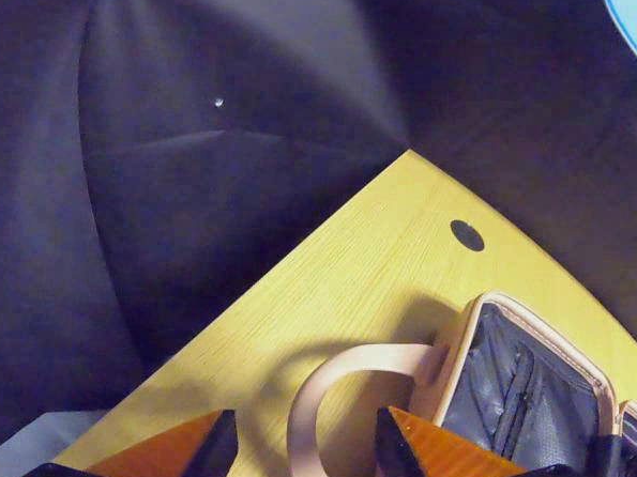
Q1. Can you tell me whether the spot at pixel <429, 470> or the spot at pixel <437, 74> is closer to the camera?
A1. The spot at pixel <429, 470>

Q2. Along the camera's depth axis, how much farther is the spot at pixel <122, 288> than the spot at pixel <451, 237>?
A2. ~4.5 in

Q3. Is it the spot at pixel <603, 288> or the spot at pixel <578, 181> that's farther from the camera?
A3. The spot at pixel <603, 288>

Q4. depth from camera for the spot at pixel <49, 268>
A4. ~14.7 in

